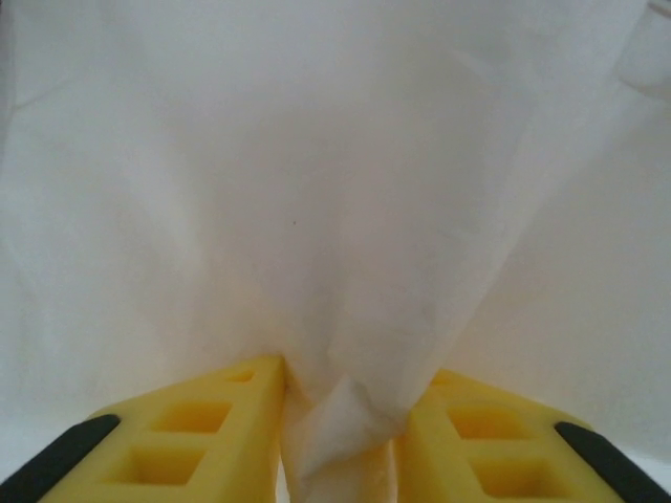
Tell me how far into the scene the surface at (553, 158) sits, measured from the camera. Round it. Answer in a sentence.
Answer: The estimated depth of the surface at (553, 158) from the camera is 8 centimeters.
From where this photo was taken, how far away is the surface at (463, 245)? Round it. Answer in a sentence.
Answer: The surface at (463, 245) lies at roughly 9 centimeters from the camera.
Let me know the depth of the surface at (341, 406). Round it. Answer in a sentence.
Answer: Relative to the camera, the surface at (341, 406) sits at a depth of 7 centimeters.
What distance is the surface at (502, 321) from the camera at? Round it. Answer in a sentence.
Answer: The distance between the camera and the surface at (502, 321) comes out to 9 centimeters.
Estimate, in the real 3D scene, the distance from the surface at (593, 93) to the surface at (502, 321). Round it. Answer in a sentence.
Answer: Going straight from the surface at (593, 93) to the surface at (502, 321) covers 5 centimeters.
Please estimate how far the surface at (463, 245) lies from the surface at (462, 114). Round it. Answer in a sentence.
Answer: The real-world distance between the surface at (463, 245) and the surface at (462, 114) is approximately 3 centimeters.
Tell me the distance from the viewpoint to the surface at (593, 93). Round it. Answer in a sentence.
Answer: In camera coordinates, the surface at (593, 93) has a depth of 8 centimeters.
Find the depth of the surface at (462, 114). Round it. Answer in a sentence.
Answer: The estimated depth of the surface at (462, 114) from the camera is 8 centimeters.
